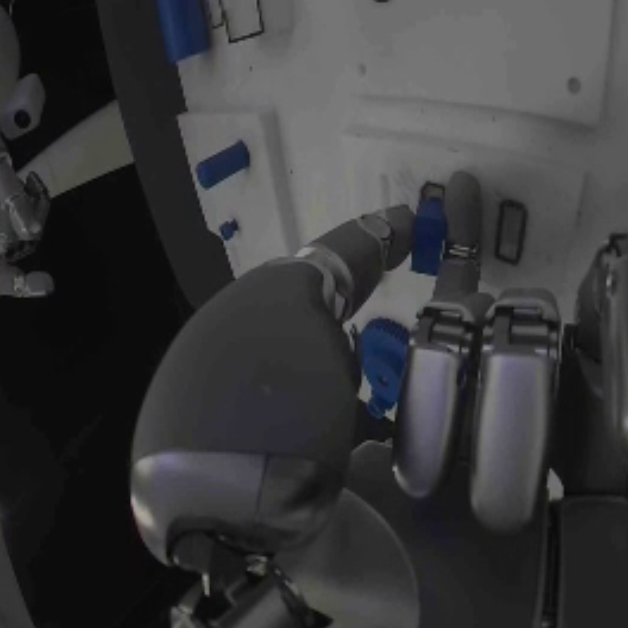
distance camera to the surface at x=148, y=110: 40.5 cm
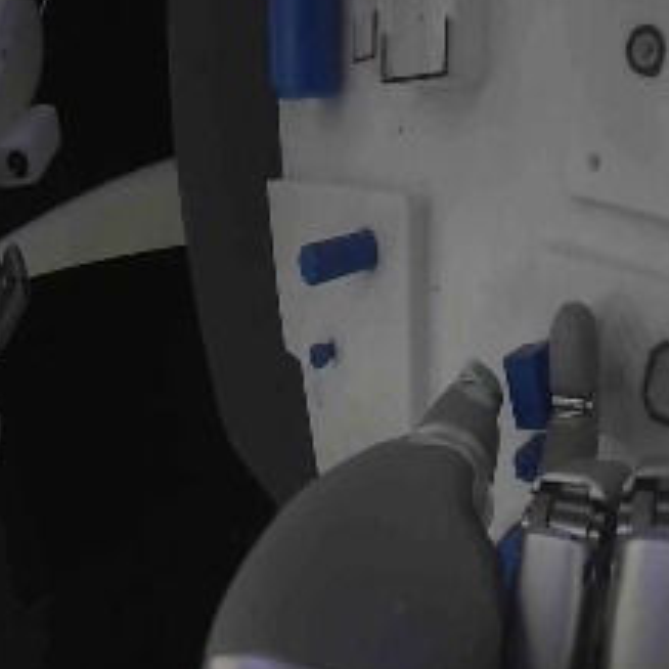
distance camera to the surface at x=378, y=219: 20.6 cm
